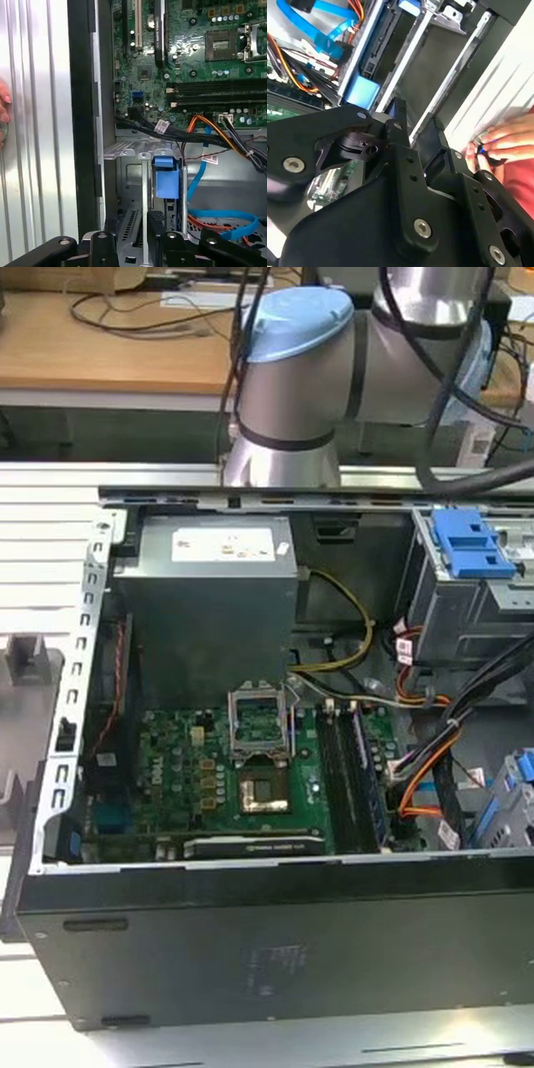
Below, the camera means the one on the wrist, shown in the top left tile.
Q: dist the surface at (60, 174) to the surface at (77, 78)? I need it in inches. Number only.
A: 10.0
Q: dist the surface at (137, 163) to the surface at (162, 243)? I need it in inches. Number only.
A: 10.3
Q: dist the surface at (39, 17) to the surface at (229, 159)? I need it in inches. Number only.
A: 15.7
